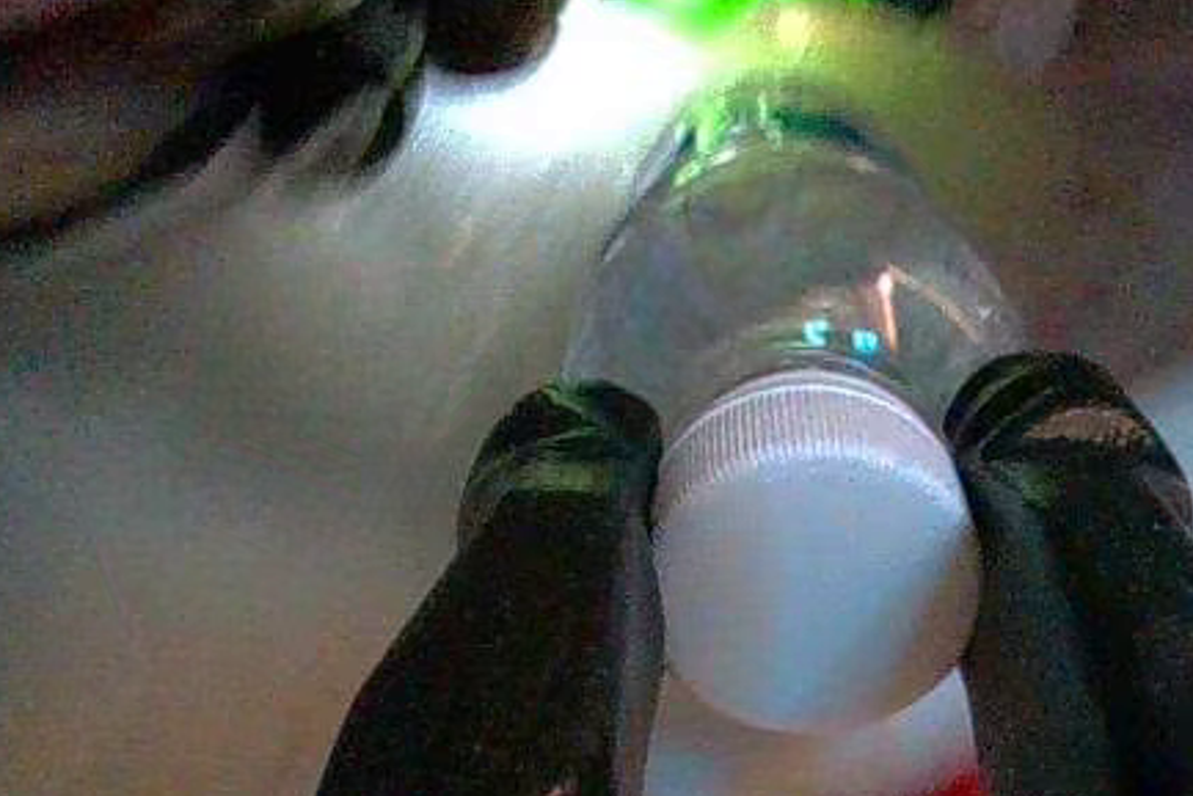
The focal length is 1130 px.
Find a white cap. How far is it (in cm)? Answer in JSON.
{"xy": [814, 543], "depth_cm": 8.7}
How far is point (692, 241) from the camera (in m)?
0.14
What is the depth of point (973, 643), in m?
0.09
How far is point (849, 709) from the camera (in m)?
0.09
